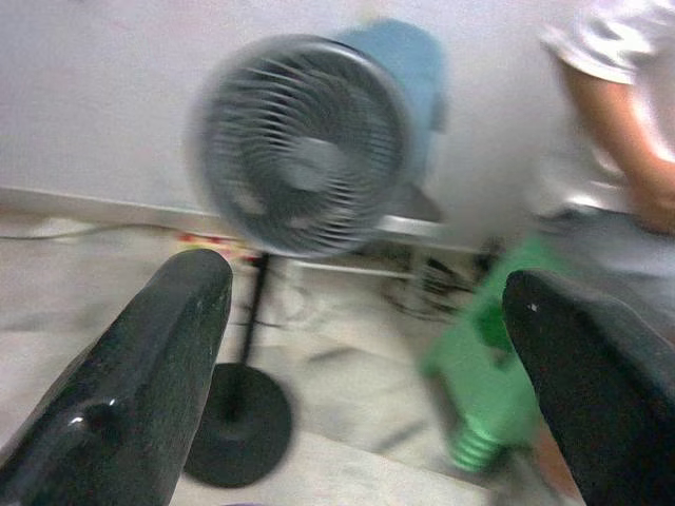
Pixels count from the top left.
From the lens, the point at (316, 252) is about 56.0 cm away.
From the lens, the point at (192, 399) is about 7.9 cm away.
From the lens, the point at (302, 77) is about 46.4 cm away.
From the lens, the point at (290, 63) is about 45.4 cm away.
